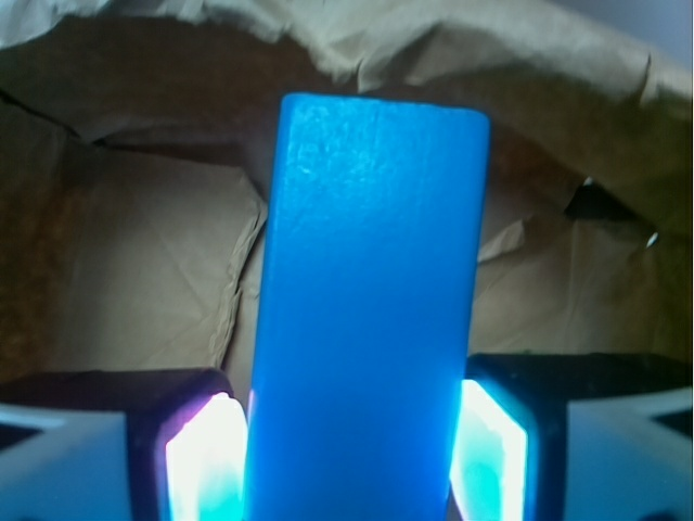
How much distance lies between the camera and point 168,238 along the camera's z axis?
0.579 feet

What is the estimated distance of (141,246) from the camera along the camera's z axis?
17.6 centimetres

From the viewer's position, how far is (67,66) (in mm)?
122

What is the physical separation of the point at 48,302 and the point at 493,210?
0.220 metres

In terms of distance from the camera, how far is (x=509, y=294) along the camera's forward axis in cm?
15.4

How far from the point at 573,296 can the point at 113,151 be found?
0.234 m

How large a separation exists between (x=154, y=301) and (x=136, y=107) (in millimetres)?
89

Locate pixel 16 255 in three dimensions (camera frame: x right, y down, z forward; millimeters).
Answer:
(-153, -5, 163)

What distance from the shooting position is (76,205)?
0.178 meters

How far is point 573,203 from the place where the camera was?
0.498ft

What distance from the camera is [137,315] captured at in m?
0.171

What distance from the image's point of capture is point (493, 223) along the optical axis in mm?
161

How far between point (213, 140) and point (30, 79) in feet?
0.252

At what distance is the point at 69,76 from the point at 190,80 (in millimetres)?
47

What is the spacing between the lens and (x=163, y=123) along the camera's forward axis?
0.163 m

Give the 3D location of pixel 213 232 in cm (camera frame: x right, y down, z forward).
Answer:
(-5.8, -1.6, 17.7)

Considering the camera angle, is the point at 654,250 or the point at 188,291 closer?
the point at 654,250

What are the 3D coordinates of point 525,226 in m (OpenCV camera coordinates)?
(0.086, -0.017, 0.155)

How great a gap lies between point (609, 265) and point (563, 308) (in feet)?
0.085
